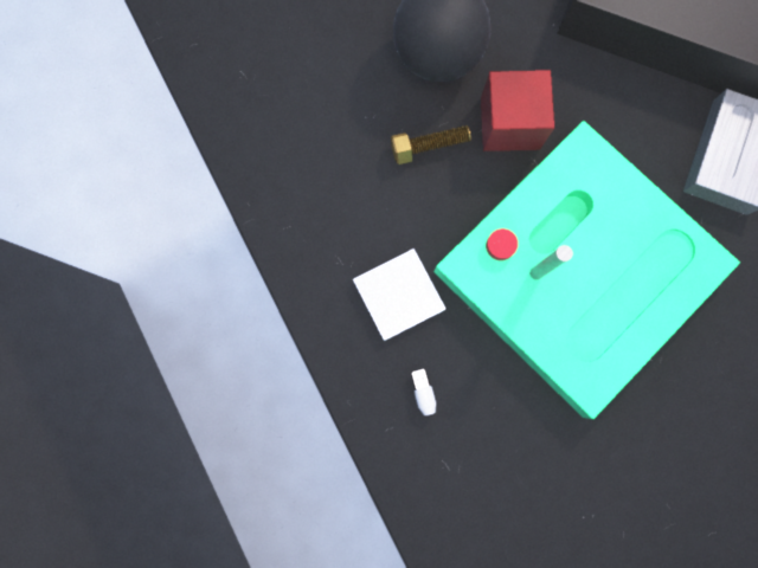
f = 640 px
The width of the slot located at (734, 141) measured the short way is 0.6 in.
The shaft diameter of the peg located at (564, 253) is 0.4 in.
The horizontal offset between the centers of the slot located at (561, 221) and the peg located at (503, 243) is 1.8 in.
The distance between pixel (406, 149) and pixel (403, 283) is 3.6 in.
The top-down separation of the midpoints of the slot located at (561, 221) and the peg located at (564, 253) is 1.6 in.
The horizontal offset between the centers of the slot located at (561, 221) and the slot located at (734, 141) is 5.3 in.
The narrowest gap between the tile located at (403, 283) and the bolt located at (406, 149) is 2.4 in.
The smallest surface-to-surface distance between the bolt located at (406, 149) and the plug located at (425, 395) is 5.6 in.
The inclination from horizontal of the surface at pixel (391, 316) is 0°.
